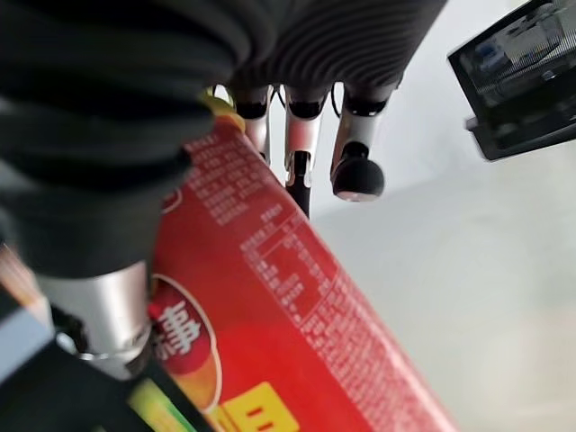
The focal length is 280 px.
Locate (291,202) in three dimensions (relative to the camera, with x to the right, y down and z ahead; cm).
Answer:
(0.7, -1.1, 11.4)

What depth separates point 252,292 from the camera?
0.324ft

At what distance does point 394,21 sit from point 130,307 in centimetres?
9.5

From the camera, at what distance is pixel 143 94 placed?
4.9 cm

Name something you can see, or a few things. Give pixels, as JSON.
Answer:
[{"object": "red can", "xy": [280, 298]}]

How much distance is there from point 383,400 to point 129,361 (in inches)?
3.38

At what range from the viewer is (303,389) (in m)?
0.095

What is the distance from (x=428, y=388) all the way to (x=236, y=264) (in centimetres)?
9.0

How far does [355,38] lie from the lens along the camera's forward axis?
7.1cm

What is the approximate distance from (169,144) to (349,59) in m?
0.058

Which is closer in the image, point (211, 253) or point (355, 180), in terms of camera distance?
point (211, 253)

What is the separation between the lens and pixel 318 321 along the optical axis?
0.335 ft

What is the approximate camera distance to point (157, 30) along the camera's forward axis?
0.142ft

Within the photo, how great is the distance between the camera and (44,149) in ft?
0.154

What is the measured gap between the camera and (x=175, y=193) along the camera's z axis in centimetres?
10.3

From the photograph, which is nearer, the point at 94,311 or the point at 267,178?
the point at 94,311

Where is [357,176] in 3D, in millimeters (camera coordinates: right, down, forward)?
(38, -24, 130)

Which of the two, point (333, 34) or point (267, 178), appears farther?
point (267, 178)
